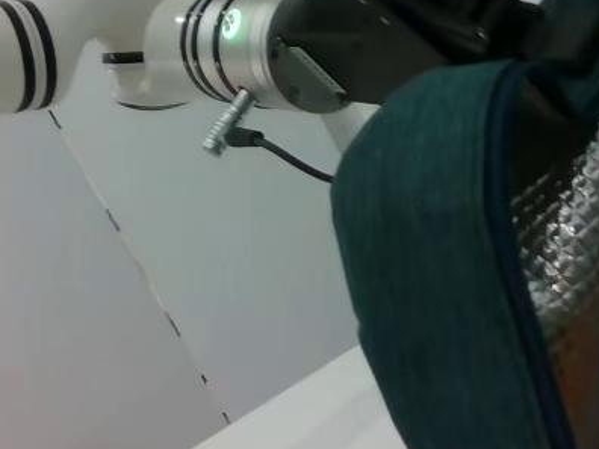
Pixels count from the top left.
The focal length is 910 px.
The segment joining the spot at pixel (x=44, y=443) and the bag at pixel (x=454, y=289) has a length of 125 centimeters.
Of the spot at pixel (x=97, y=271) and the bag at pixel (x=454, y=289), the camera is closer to the bag at pixel (x=454, y=289).
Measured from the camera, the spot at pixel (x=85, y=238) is 136 centimeters away.
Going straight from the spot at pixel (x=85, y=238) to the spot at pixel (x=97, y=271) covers 5 centimeters.
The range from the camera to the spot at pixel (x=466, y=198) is 20 centimeters.
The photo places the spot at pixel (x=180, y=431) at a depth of 136 centimeters.
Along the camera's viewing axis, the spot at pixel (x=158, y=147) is 135 centimeters out.
